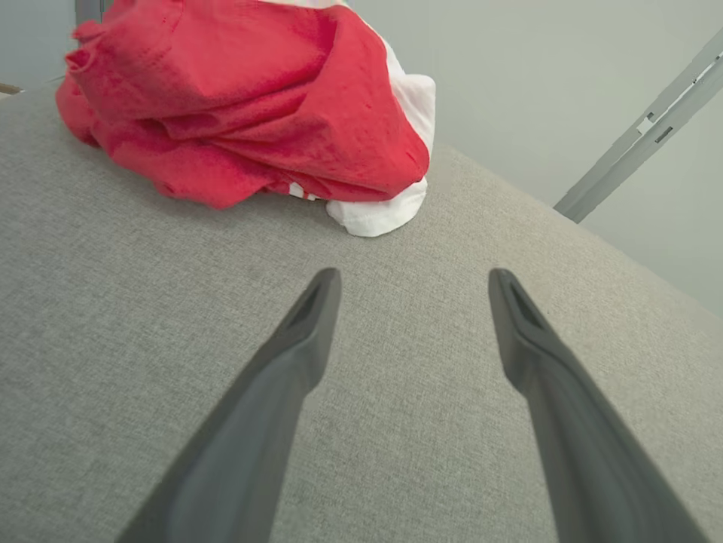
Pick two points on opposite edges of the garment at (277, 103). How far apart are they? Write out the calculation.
Physical span ~ 18.9 cm
Edges: (65, 61), (433, 134)
Apparent span = sqrt((433 - 65)**2 + (134 - 61)**2) = 375 px
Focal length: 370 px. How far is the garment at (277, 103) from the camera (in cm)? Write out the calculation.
Distance = focal length * physical span / apparent span = 370 * 18.9 / 375 = 18.6 cm
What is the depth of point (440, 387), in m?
0.219
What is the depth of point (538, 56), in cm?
64.4
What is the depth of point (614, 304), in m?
0.372
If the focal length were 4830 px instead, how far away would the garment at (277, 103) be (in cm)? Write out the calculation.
Distance = focal length * physical span / apparent span = 4830 * 18.9 / 375 = 243.4 cm
